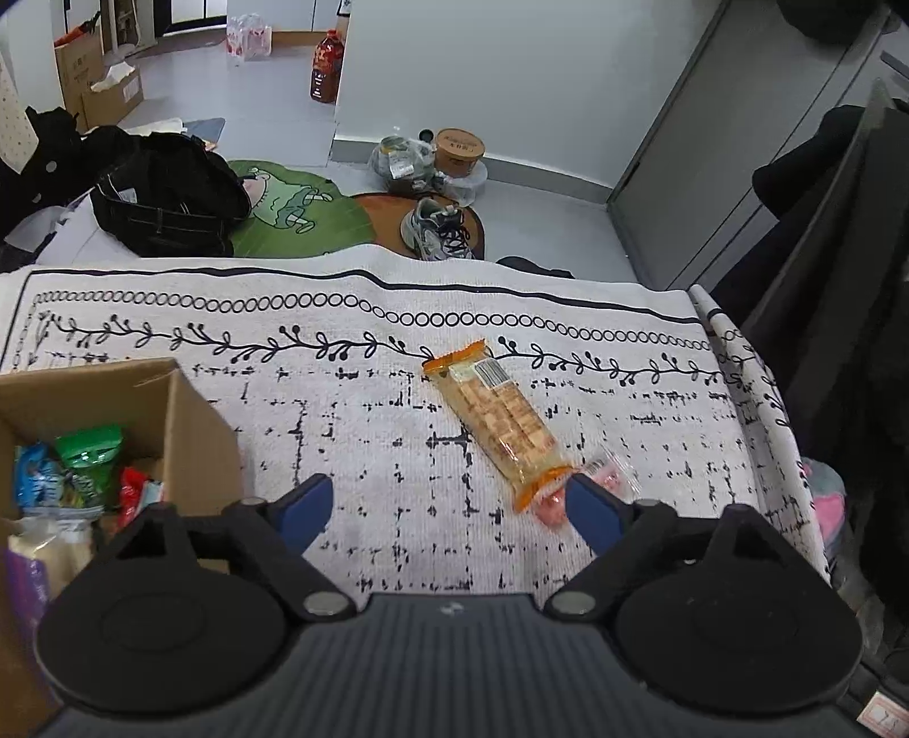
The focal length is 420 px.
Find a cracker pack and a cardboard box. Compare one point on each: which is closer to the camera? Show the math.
Cracker pack: at (495, 423), depth ≈ 23.4 cm
Cardboard box: at (194, 432), depth ≈ 14.6 cm
Depths: 14.6 < 23.4
Answer: cardboard box
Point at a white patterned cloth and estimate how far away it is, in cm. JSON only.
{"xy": [370, 455], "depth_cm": 23.5}
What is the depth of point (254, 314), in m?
0.261
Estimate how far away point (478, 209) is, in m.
1.083
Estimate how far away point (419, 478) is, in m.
0.234
